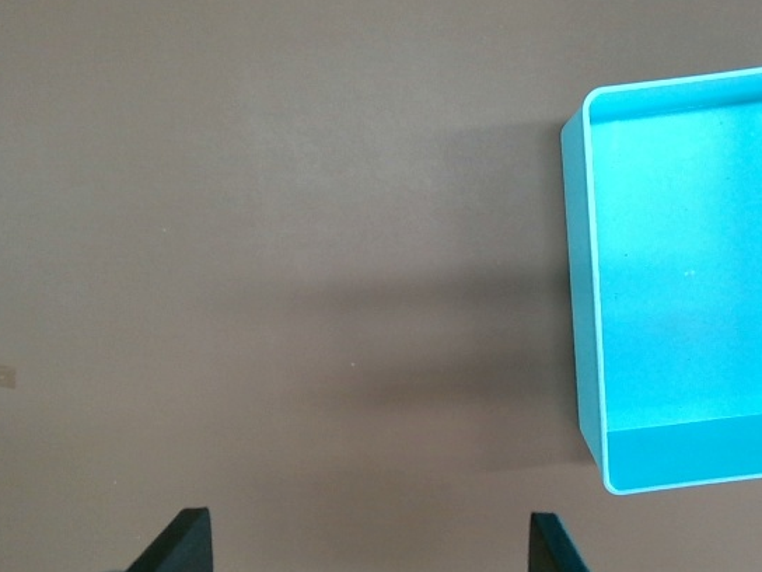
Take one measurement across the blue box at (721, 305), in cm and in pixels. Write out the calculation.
Real size ~ 31.7 cm
Edges: (707, 75), (732, 479)
Apparent size = sqrt((732 - 707)**2 + (479 - 75)**2) = 405 px
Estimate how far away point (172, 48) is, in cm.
47.2
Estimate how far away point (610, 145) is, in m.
0.485
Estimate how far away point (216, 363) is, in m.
0.534
